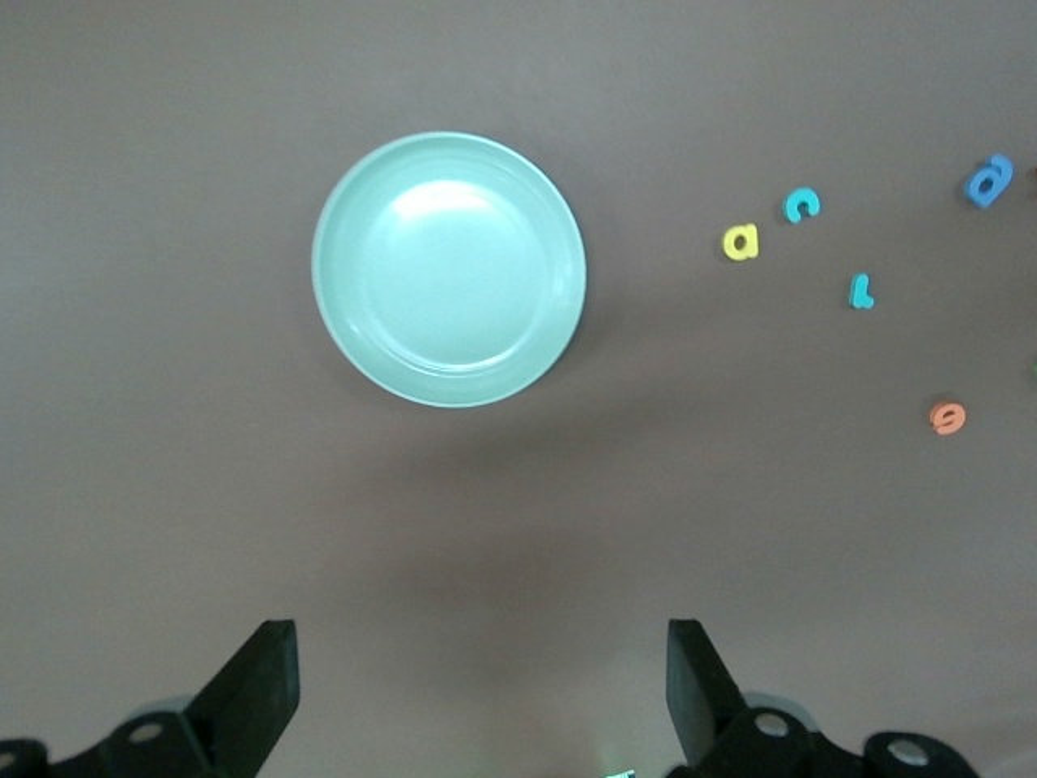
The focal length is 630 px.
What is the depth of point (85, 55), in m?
0.436
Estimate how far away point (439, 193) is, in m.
0.457
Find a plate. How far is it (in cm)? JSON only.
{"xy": [451, 263], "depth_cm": 47.3}
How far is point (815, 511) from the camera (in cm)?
53.9
